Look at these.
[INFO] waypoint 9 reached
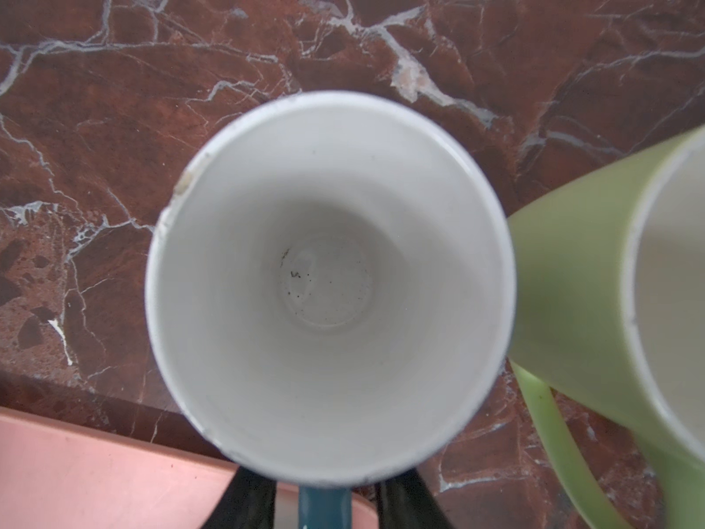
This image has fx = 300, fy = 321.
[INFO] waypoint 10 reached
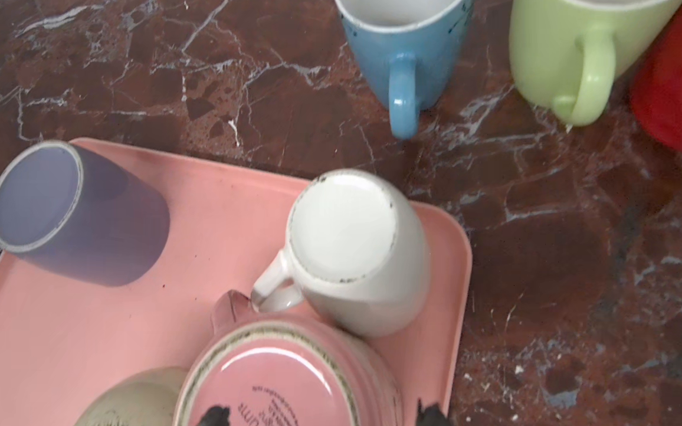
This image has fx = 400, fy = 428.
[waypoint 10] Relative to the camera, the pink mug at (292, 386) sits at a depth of 0.16 m.
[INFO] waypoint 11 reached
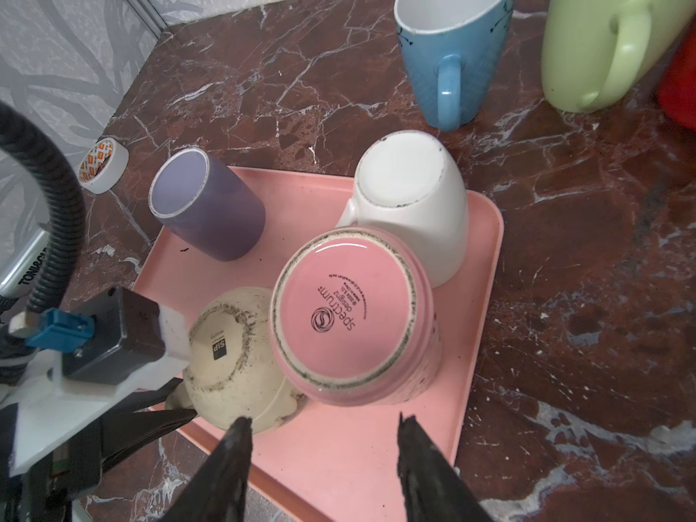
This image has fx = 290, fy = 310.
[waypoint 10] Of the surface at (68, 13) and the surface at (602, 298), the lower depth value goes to the surface at (602, 298).
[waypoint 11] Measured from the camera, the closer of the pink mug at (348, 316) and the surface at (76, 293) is the pink mug at (348, 316).
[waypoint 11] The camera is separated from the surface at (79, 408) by 0.13 m.
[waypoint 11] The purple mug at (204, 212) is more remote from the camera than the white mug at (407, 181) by 0.09 m.
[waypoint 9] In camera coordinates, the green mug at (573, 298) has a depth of 0.09 m.
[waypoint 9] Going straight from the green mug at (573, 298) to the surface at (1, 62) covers 0.30 m.
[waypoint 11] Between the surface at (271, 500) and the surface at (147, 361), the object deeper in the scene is the surface at (271, 500).
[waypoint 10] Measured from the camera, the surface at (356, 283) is 0.18 m away.
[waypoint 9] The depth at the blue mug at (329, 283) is 0.16 m.
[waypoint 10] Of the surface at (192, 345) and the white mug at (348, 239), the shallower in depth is the white mug at (348, 239).
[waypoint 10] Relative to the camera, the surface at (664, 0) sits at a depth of 0.19 m.
